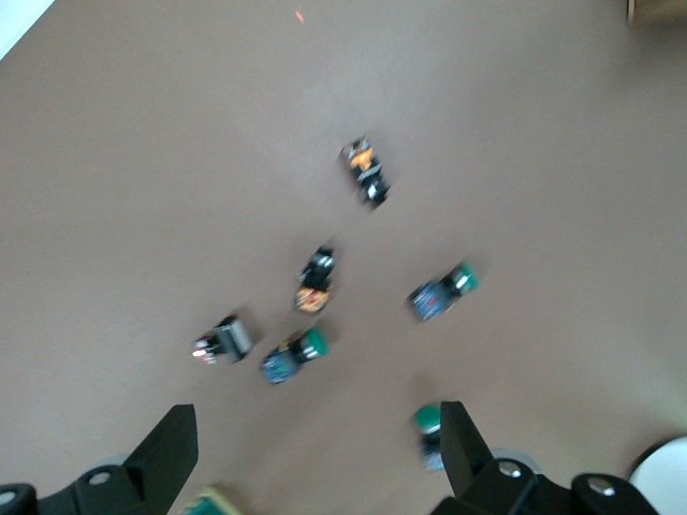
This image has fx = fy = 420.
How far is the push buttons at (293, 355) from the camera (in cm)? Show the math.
Real size: about 8.6 cm
Edge pixels: (264, 375), (323, 336)
Size in pixels = sqrt((323 - 264)^2 + (375 - 336)^2) = 71 px
Distance = focal length * real size / size in pixels = 420 * 8.6 / 71 = 50.9 cm
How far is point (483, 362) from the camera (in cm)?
54.7
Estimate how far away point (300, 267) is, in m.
0.51
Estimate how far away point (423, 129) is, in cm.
49.2
